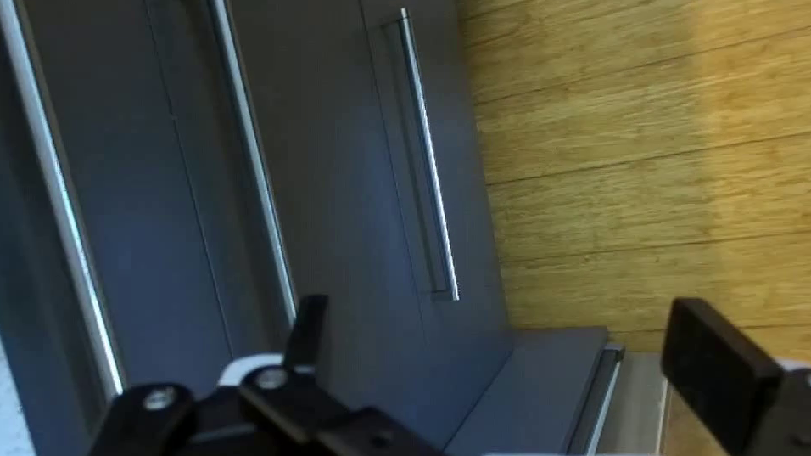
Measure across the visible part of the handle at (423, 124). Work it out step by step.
Actual span ≈ 34.6 cm
Opposite edges: (402, 8), (457, 300)
Span in pixels = √((457 - 402)² + (300 - 8)²) = 297 px
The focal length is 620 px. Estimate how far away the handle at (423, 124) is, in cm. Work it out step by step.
Distance from the camera = focal length · actual span / span in pixels = 620 · 34.6 / 297 = 72.2 cm
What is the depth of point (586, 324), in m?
1.041
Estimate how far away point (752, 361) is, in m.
0.127
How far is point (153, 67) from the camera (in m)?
0.398
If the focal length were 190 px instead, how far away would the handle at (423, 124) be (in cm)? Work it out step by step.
Distance from the camera = focal length · actual span / span in pixels = 190 · 34.6 / 297 = 22.1 cm
